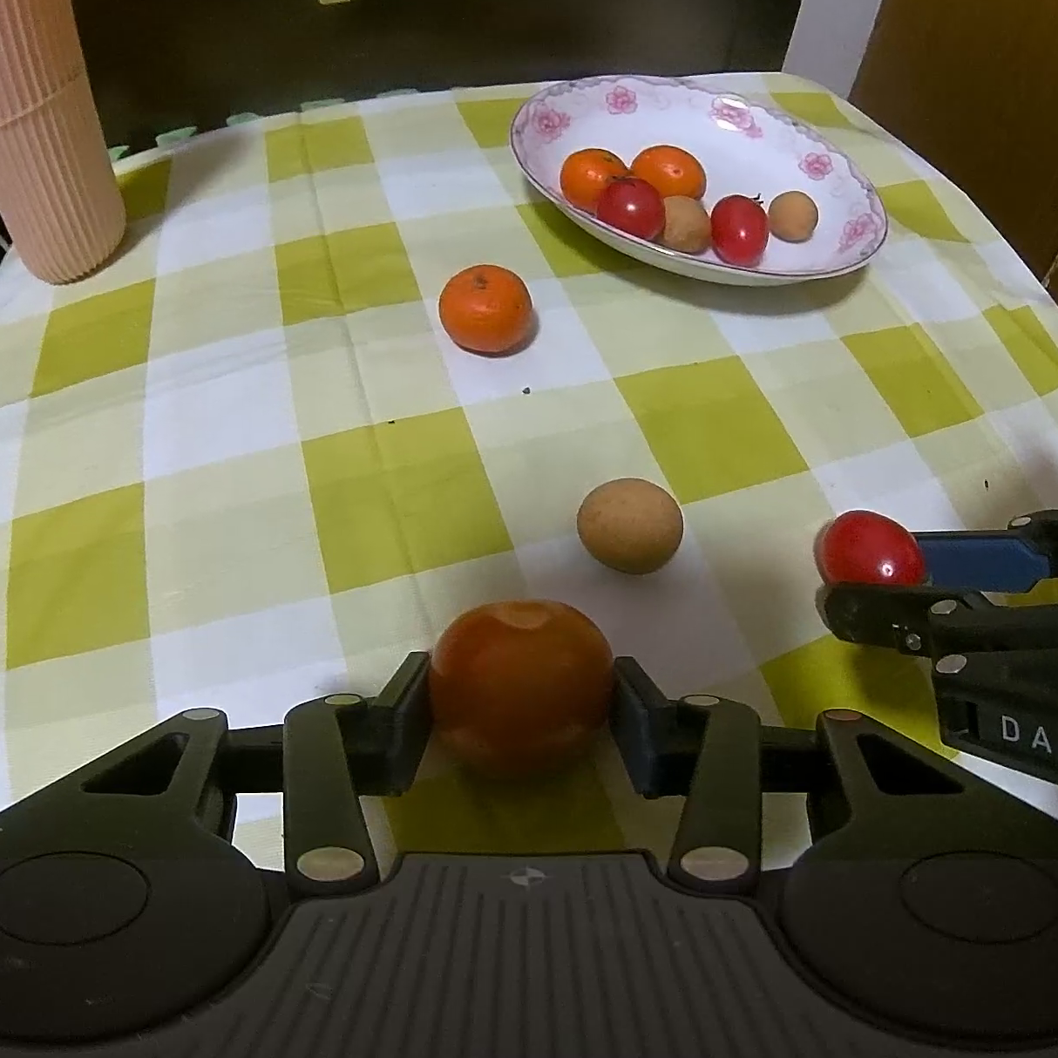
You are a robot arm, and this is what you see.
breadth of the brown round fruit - 3.0 cm.
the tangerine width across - 3.2 cm.
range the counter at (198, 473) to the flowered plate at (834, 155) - 33.6 cm.
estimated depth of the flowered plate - 27.8 cm.
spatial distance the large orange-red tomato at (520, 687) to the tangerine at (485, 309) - 13.6 cm.
